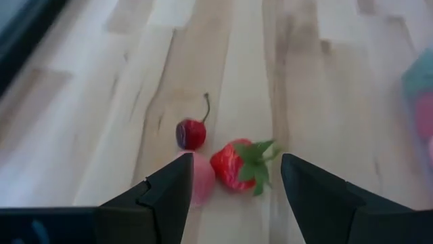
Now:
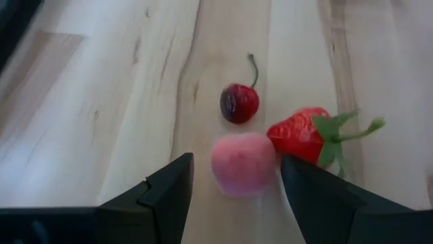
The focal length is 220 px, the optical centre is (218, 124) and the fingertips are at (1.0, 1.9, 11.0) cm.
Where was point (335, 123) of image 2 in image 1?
[257, 149]
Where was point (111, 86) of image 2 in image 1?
[91, 116]
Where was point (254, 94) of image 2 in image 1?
[202, 128]
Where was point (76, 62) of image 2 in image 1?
[64, 95]
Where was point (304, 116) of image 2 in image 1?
[231, 147]
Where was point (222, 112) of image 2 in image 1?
[177, 141]
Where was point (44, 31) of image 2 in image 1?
[39, 67]
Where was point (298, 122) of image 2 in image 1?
[227, 151]
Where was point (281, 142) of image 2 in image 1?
[217, 167]
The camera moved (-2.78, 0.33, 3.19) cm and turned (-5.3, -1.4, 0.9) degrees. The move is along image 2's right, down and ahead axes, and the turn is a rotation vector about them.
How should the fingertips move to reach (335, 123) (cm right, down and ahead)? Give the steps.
In image 1: (257, 149)
Lens distortion: small
With the camera's turn undone = (257, 149) rotated by (5.3, 1.4, -0.9) degrees = (263, 128)
Parallax in x = 263 - 335 = -72 px
Pixels from centre = 263 - 218 = 45 px
Depth = (focal length * move right - pixels from centre * move ahead) / parallax = (220 * (-2.78) - 45 * 3.19) / (-72) = (-611.6 - 143.55) / (-72) = -755.15 / (-72) = 10.5 cm
Right of the camera = (x - centre x) * depth / focal length = (335 - 218) * 10.5 / 220 = 5.6 cm
Down from the camera = (y - centre y) * depth / focal length = (123 - 124) * 10.5 / 220 = 0.0 cm
From the fingertips = (right, down, depth) - fingertips = (5.6, 0.0, 10.5) - (1.0, 1.9, 11.0) = (4.6, -1.9, -0.5) cm
Would closing now pinch that exact spot? no
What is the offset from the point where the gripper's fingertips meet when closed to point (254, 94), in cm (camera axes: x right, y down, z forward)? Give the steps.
In image 1: (202, 128)
Lens distortion: small
With the camera's turn undone = (202, 128) rotated by (5.3, 1.4, -0.9) degrees = (207, 108)
Parallax in x = 207 - 254 = -47 px
Pixels from centre = 207 - 218 = -11 px
Depth = (focal length * move right - pixels from centre * move ahead) / parallax = (220 * (-2.78) - (-11) * 3.19) / (-47) = (-611.6 - (-35.09)) / (-47) = -576.51 / (-47) = 12.3 cm
Right of the camera = (x - centre x) * depth / focal length = (254 - 218) * 12.3 / 220 = 2.0 cm
Down from the camera = (y - centre y) * depth / focal length = (94 - 124) * 12.3 / 220 = -1.7 cm
From the fingertips = (right, down, depth) - fingertips = (2.0, -1.7, 12.3) - (1.0, 1.9, 11.0) = (1.0, -3.6, 1.3) cm
Would closing now pinch that exact spot? no
